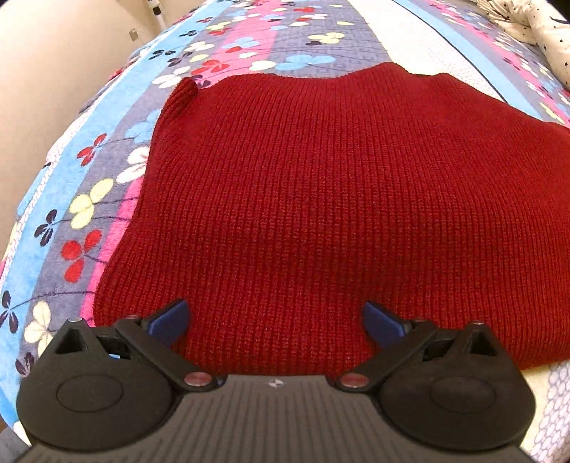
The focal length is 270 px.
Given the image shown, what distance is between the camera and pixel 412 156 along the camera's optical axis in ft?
0.54

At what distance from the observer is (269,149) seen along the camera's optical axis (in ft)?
0.60

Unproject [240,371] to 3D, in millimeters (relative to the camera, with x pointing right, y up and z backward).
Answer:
(-20, -70, -126)

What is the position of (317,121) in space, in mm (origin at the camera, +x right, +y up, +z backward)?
(32, 92, -195)

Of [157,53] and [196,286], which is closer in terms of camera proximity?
[196,286]

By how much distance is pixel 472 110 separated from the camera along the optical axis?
190mm

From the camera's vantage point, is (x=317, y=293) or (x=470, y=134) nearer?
(x=317, y=293)

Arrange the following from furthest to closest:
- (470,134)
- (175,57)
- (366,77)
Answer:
(175,57), (366,77), (470,134)

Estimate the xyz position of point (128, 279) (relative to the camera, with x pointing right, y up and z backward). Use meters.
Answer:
(-0.100, -0.028, -0.157)

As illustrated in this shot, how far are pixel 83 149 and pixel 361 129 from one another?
0.39 metres

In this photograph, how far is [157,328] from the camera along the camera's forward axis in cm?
9.8

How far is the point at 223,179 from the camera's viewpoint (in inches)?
6.81

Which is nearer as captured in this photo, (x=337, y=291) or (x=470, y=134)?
(x=337, y=291)

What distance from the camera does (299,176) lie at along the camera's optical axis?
166 mm

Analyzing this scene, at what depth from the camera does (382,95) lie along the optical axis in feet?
0.70

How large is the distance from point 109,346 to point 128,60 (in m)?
0.77

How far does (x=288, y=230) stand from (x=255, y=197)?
0.03m

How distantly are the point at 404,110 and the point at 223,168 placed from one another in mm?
166

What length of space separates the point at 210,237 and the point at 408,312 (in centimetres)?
12.5

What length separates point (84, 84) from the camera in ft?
3.32

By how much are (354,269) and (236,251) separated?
2.69 inches

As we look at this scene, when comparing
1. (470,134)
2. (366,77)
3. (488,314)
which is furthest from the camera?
(366,77)

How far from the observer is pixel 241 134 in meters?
0.20
